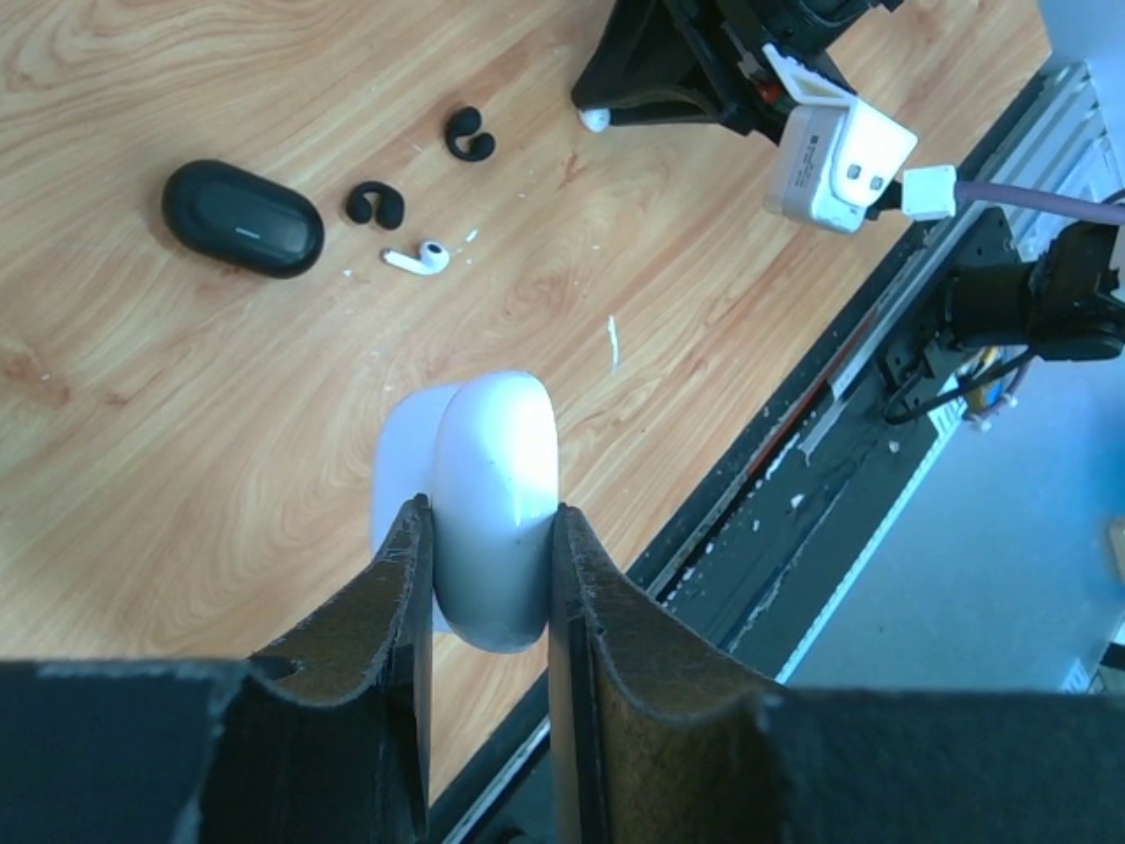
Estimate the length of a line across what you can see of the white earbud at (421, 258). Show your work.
Physical span ≈ 3.1 cm
Edge pixels: (384, 258), (449, 258)
Apparent span = 449 - 384 = 65 px
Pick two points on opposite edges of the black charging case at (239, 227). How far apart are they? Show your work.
Physical span ≈ 3.8 cm
Edge pixels: (227, 261), (259, 175)
Apparent span = √((259 - 227)² + (261 - 175)²) = 92 px
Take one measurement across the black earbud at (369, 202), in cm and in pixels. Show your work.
Physical span ≈ 2.7 cm
Edge pixels: (347, 199), (404, 209)
Apparent span = √((404 - 347)² + (209 - 199)²) = 58 px
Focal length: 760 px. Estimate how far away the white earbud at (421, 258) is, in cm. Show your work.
Depth = focal length × physical span / apparent span = 760 × 3.1 / 65 = 36.2 cm
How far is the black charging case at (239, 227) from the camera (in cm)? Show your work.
Depth = focal length × physical span / apparent span = 760 × 3.8 / 92 = 31.4 cm
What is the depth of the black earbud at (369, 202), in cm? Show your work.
Depth = focal length × physical span / apparent span = 760 × 2.7 / 58 = 35.4 cm
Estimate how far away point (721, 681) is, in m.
0.075
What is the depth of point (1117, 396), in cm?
76.5
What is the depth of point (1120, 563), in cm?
78.5
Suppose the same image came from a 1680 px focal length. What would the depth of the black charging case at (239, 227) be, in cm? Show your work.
Depth = focal length × physical span / apparent span = 1680 × 3.8 / 92 = 69.4 cm
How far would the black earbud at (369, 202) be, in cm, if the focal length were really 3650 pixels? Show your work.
Depth = focal length × physical span / apparent span = 3650 × 2.7 / 58 = 169.9 cm
